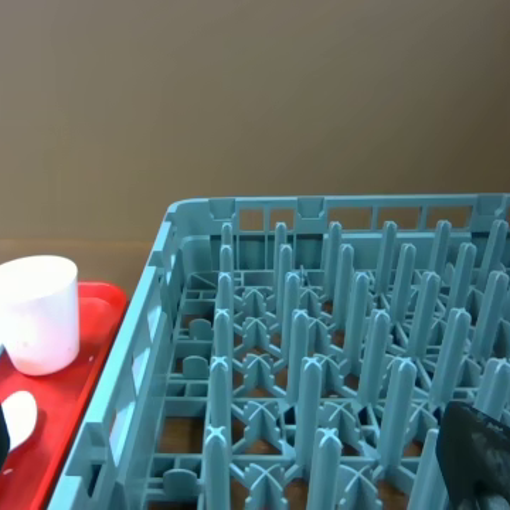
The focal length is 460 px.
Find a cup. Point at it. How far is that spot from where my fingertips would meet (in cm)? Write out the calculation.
Where the fingertips would meet: at (217, 422), depth ≈ 9.5 cm
Cup: at (29, 288), depth ≈ 37.0 cm
Forward = object depth - fingertip depth = 37.0 - 9.5 = 27.5 cm
Right of the fingertips ≈ -15.3 cm
Down from the fingertips ≈ -0.7 cm
Distance = sqrt(forward^2 + right^2 + down^2) = sqrt(27.5^2 + (-15.3)^2 + (-0.7)^2) = 31.5 cm
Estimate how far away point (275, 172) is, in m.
0.60
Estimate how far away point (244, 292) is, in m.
0.47
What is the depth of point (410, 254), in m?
0.43
